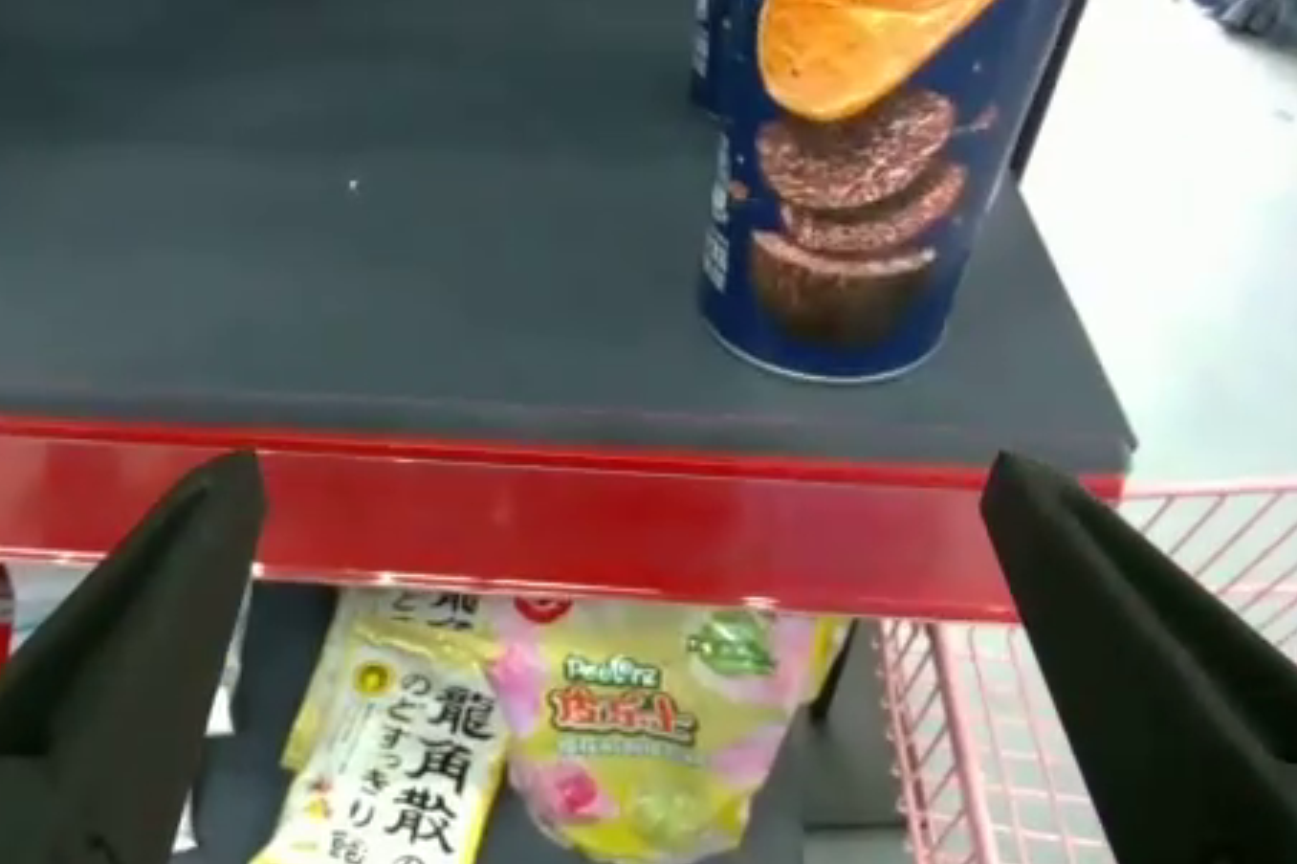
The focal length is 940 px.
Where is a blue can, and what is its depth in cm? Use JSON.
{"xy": [879, 84], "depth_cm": 18.0}
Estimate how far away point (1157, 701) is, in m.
0.086
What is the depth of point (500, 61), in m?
0.375
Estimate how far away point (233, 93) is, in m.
0.362
